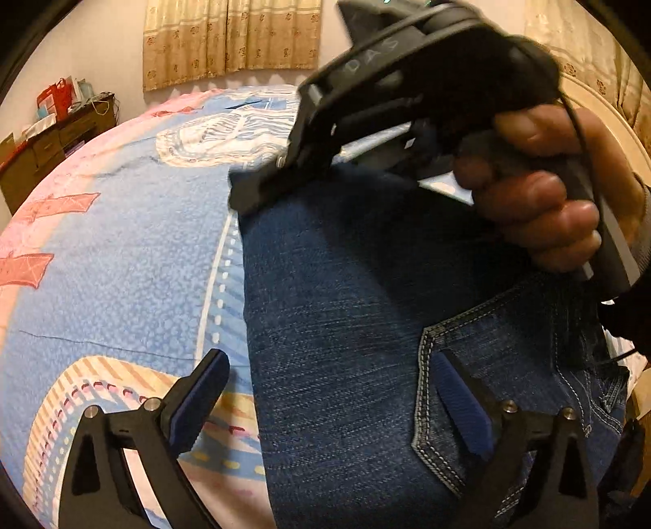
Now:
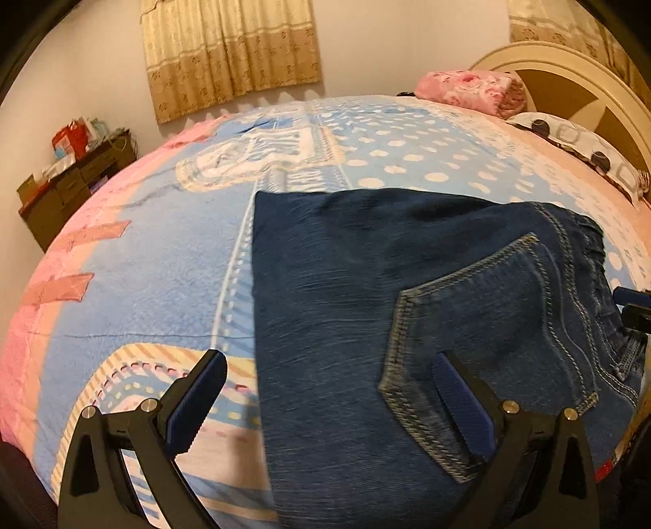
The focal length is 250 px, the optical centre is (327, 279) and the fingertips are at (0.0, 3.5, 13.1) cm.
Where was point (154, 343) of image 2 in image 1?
[120, 359]
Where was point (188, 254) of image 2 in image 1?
[163, 244]
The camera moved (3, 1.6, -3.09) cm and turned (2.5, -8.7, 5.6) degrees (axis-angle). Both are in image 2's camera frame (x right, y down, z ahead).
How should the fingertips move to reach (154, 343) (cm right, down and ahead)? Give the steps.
Same point in image 1: (120, 359)
Lens distortion: too large to triangulate
Depth: about 15.1 cm
Right of the camera: about -13.1 cm
Down from the camera: about 4.8 cm
Offset = (right, down, depth) - fingertips = (-13.1, 4.8, 15.1) - (0.0, 3.5, 13.1) = (-13.1, 1.3, 2.0) cm
Between the fingers? no
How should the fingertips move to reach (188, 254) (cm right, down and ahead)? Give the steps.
Same point in image 1: (163, 244)
Lens distortion: too large to triangulate
Depth: about 21.9 cm
Right of the camera: about -13.7 cm
Down from the camera: about -2.5 cm
Offset = (right, down, depth) - fingertips = (-13.7, -2.5, 21.9) - (0.0, 3.5, 13.1) = (-13.7, -6.0, 8.8) cm
Between the fingers? no
